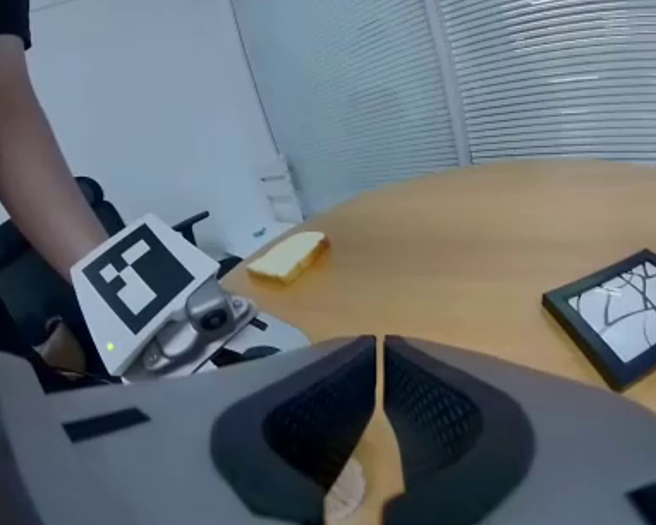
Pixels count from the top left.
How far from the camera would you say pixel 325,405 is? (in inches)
3.2 in

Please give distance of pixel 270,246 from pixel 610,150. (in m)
0.939 m

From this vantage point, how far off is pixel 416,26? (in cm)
58.8 cm

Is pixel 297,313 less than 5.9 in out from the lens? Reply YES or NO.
NO

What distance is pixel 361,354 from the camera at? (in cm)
10.2 cm

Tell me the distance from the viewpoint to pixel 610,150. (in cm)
40.1 cm

